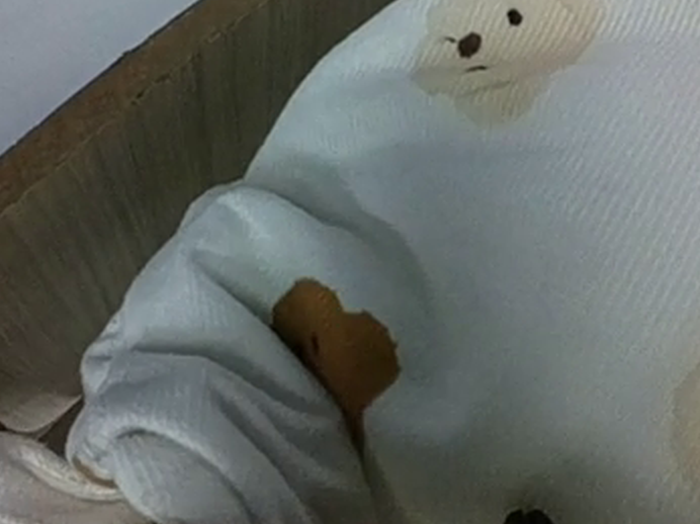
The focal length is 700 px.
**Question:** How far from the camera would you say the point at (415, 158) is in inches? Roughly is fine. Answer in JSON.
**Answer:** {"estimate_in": 5}

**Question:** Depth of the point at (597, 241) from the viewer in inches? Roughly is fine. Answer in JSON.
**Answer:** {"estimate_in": 4}

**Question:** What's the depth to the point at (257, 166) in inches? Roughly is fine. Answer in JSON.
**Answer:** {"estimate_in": 5}

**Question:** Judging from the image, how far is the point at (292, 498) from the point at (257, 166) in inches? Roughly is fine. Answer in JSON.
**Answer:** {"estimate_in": 3}

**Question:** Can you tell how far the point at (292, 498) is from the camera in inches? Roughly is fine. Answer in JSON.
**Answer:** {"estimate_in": 4}

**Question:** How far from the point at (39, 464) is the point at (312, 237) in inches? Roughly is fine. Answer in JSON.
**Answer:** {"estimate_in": 2}

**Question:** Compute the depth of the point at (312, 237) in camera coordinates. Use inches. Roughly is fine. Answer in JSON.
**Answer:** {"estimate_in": 5}

